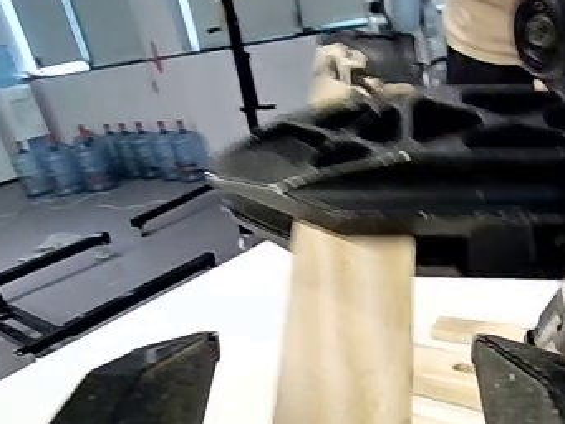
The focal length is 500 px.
Operator: Estimate the camera's range to the leg seen at (343, 421).
Robot: 8.6 cm
Operator: Give the depth of pixel (390, 409) relative to the camera.
Robot: 8.6 cm
Operator: how about pixel (491, 134), is it farther than 15 cm from the camera
Write 1 for yes and 0 for no.
Robot: 0
Operator: Length of the straight line joining the leg seen at (343, 421) and pixel (398, 179)?
Robot: 4.8 cm
Operator: Need depth of pixel (305, 337) from the camera.
Robot: 9.5 cm
Operator: Distance to pixel (4, 403) exceeds distance to pixel (201, 390) by how much?
Robot: 36.2 cm
Operator: How far away does pixel (398, 179) sit from the point where this was shot?
Robot: 10.0 cm
